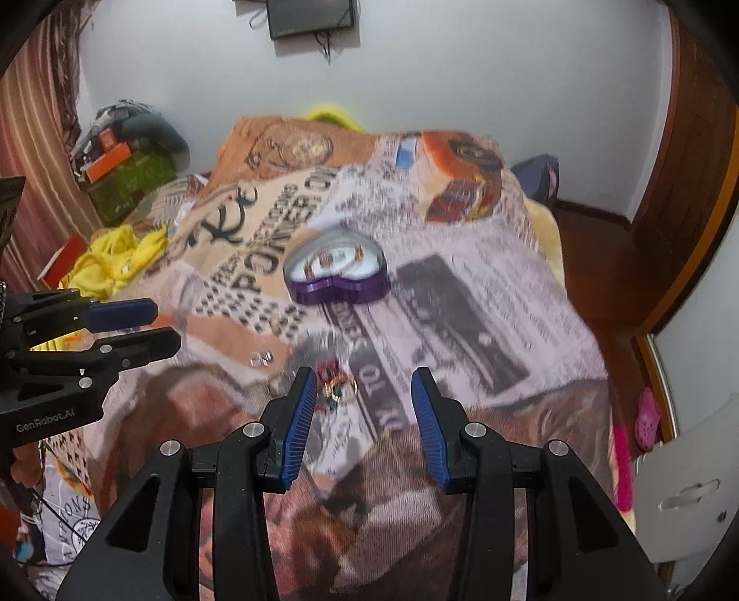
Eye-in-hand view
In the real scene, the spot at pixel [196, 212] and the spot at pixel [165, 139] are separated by 1.207 m, point to point.
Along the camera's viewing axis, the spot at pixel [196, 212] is 0.560 m out.
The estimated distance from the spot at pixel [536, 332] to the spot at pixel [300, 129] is 0.688 m.
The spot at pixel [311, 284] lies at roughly 0.258 m from the camera.
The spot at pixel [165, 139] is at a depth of 1.152 m.
